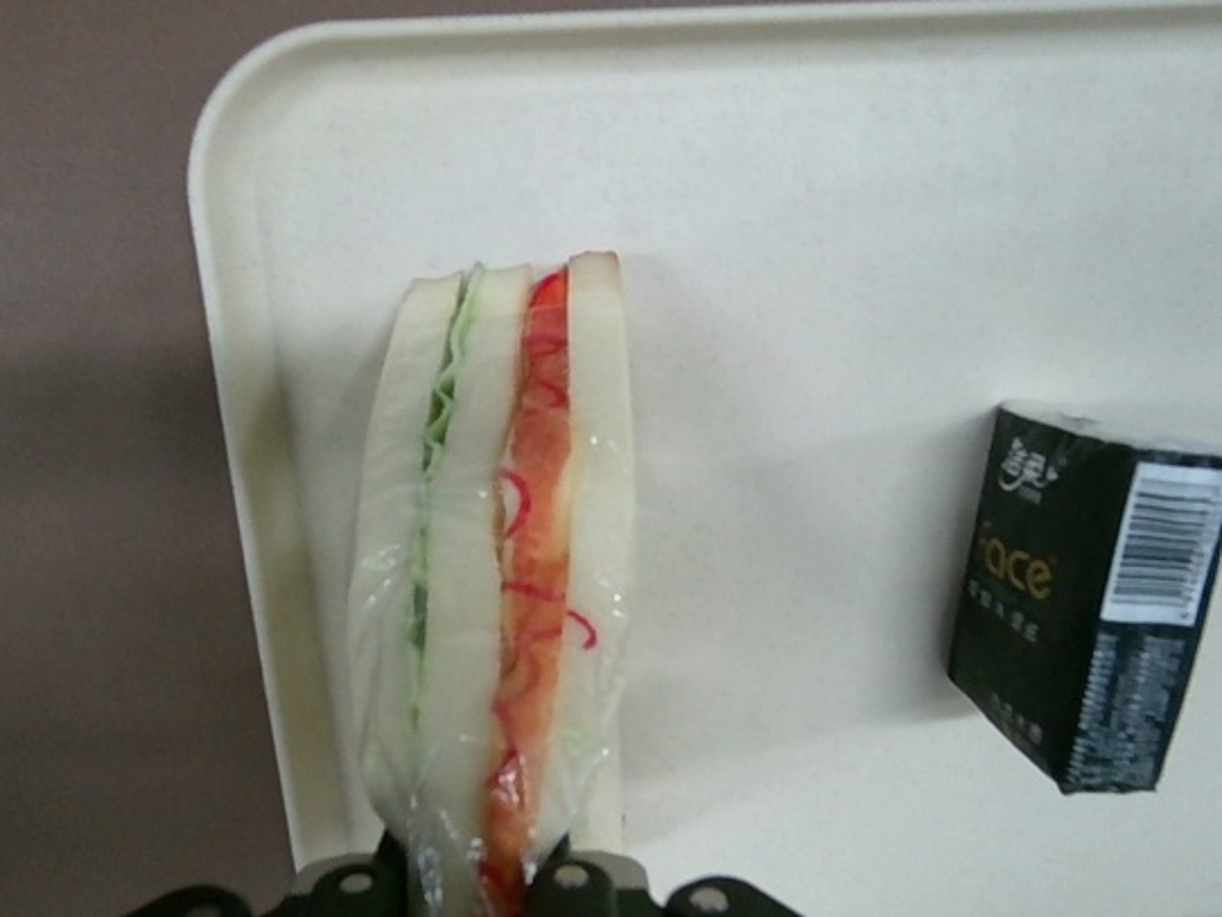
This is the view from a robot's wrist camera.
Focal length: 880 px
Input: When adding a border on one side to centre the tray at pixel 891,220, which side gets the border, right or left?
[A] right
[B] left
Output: A
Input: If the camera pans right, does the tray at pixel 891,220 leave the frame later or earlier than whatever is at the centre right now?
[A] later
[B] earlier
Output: A
